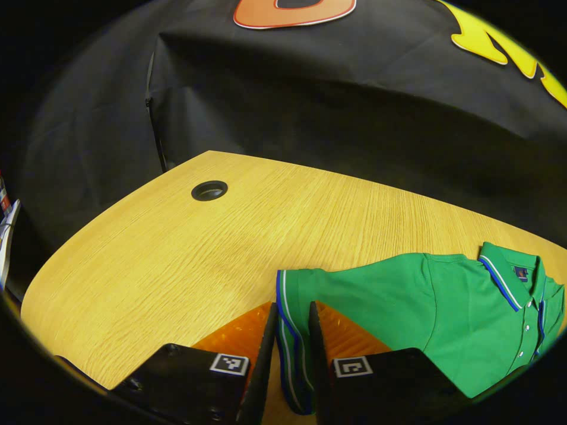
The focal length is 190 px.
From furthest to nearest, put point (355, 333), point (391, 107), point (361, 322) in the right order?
point (391, 107) > point (361, 322) > point (355, 333)

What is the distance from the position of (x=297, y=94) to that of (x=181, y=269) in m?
0.330

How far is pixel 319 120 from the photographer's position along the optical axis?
0.283 m

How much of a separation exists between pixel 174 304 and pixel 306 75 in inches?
15.11

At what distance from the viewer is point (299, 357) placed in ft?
0.296

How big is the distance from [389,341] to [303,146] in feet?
1.117

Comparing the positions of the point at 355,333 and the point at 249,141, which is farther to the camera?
the point at 249,141

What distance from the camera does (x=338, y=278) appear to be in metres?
0.143

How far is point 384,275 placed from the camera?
0.142 metres

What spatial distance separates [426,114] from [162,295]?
408 millimetres

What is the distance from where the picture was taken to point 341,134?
281 mm

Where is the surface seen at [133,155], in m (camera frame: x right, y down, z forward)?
(-0.464, -0.202, 0.427)

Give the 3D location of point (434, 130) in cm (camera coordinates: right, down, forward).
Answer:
(23.2, -14.7, 19.7)

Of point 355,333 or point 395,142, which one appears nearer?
point 355,333

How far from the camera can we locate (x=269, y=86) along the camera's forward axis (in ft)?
0.898

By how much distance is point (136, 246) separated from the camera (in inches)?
6.20

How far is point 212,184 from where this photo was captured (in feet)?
0.842

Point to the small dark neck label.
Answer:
(520, 272)
